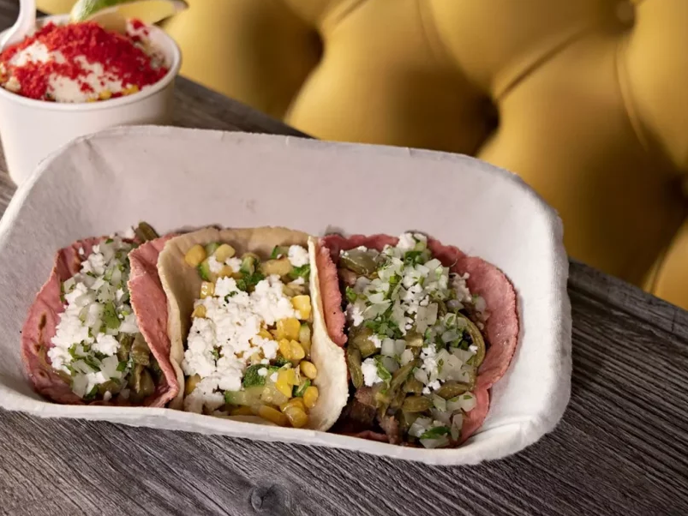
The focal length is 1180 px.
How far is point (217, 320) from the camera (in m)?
0.447
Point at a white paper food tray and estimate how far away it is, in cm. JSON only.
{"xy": [290, 201], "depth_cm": 47.5}
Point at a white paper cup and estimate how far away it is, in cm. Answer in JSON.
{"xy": [71, 118], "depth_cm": 49.6}
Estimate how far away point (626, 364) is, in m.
0.457
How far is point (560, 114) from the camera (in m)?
0.604
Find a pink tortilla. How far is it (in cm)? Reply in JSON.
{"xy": [476, 285], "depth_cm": 45.9}
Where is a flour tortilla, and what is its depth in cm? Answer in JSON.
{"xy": [189, 291], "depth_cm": 46.3}
